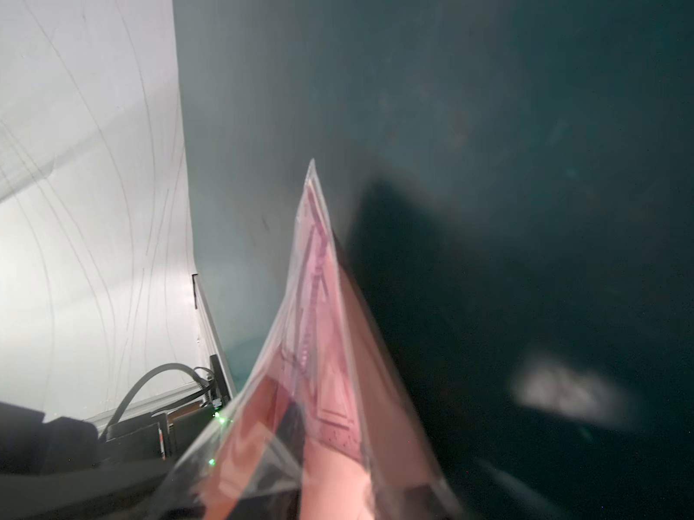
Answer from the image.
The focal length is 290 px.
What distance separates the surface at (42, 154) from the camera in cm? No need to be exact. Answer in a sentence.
The depth is 40 centimetres.
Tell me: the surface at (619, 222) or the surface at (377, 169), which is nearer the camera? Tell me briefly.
Should be the surface at (619, 222).
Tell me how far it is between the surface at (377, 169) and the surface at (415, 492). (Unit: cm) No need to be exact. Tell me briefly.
Estimated: 8 centimetres.
